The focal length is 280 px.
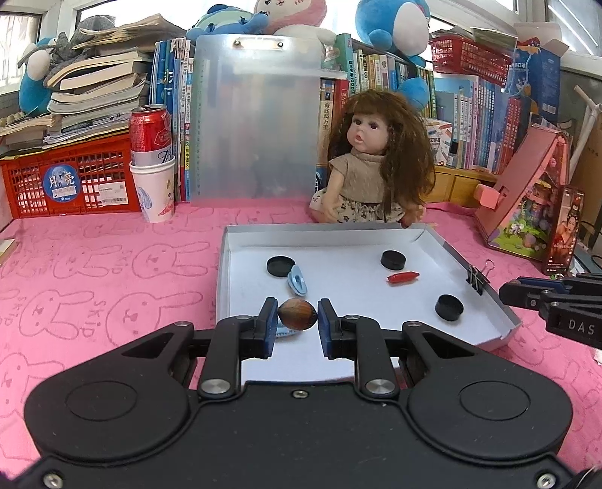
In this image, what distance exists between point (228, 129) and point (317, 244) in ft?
0.84

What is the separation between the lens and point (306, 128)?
473 mm

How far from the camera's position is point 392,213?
467 millimetres

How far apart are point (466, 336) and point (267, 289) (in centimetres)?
22.6

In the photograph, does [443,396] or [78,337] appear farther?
[78,337]

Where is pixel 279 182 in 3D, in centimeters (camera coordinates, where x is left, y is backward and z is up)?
(3.7, -49.9, 9.9)

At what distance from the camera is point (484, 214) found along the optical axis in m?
0.46

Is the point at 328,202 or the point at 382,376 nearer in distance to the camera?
the point at 382,376

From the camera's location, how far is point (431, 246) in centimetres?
38.9

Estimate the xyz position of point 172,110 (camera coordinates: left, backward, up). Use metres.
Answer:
(0.215, -0.406, 0.214)

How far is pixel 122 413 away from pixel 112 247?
0.38 meters

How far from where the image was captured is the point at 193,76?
1.304ft

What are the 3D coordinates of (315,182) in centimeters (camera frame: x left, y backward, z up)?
(-2.8, -50.7, 9.9)

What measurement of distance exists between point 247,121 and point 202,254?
24.8 cm

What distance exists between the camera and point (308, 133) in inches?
18.77

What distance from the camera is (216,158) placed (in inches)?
18.22

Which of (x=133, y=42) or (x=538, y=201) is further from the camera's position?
(x=538, y=201)

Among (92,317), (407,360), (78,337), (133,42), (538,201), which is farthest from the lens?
(538,201)

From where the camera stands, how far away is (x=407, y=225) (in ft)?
1.35

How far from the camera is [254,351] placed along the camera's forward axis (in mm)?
97

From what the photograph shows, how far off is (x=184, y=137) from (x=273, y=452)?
0.49 metres

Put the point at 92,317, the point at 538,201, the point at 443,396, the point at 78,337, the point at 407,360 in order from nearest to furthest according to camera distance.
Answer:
the point at 443,396
the point at 407,360
the point at 78,337
the point at 92,317
the point at 538,201

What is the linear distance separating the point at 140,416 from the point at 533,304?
23.9 centimetres
